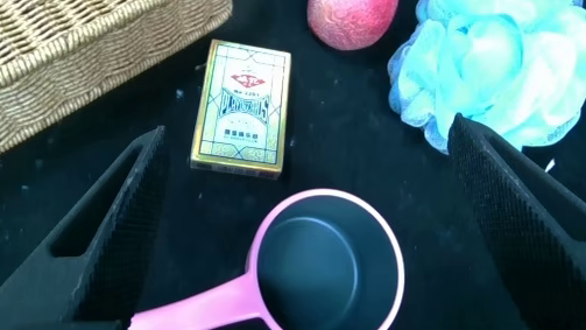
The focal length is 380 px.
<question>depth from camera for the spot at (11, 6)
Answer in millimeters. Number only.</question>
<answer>252</answer>
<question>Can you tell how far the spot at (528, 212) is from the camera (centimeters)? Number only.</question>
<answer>8.5</answer>
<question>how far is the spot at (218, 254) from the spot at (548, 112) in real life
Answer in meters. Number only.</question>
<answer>0.229</answer>
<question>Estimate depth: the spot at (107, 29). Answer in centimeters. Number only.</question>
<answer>20.5</answer>
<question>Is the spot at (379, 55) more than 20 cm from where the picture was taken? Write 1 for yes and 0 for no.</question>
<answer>1</answer>
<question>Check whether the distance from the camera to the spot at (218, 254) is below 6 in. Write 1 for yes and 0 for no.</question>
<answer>0</answer>
